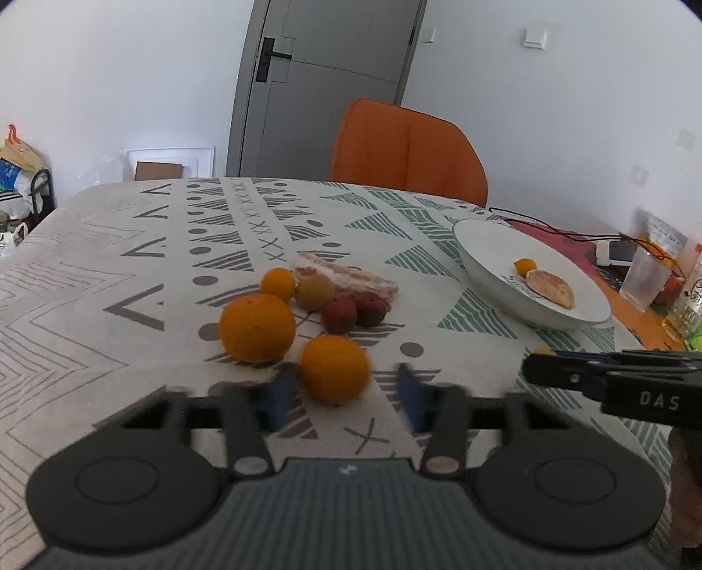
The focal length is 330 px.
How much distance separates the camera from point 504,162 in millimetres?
1041

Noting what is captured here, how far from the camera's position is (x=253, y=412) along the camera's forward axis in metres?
0.082

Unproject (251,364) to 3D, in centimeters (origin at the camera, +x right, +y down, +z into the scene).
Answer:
(-5.5, 4.1, 17.8)

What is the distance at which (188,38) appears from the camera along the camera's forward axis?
3.342 feet

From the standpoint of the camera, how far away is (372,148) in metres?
0.720

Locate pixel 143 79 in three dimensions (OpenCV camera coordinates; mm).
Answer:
(-951, -996, 1047)

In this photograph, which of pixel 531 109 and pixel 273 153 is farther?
pixel 273 153

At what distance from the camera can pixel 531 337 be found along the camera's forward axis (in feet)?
0.856

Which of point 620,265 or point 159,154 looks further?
point 159,154

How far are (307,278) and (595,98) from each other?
1.057 metres

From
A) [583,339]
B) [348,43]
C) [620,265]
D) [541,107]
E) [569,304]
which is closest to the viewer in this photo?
[583,339]

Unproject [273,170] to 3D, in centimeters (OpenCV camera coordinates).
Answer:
(-38.3, -63.7, 158.2)

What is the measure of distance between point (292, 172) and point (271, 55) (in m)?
0.643

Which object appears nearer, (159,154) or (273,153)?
(159,154)

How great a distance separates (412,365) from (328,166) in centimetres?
164.8

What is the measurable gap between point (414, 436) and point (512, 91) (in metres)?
1.272

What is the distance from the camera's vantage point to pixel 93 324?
162 millimetres

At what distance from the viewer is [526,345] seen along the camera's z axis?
25.0cm

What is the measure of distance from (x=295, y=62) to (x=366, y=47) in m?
0.383

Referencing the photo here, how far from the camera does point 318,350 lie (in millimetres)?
152

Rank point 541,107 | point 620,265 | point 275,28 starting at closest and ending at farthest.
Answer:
point 620,265 → point 541,107 → point 275,28

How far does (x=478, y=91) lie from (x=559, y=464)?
4.731 feet

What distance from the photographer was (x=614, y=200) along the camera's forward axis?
2.195 ft
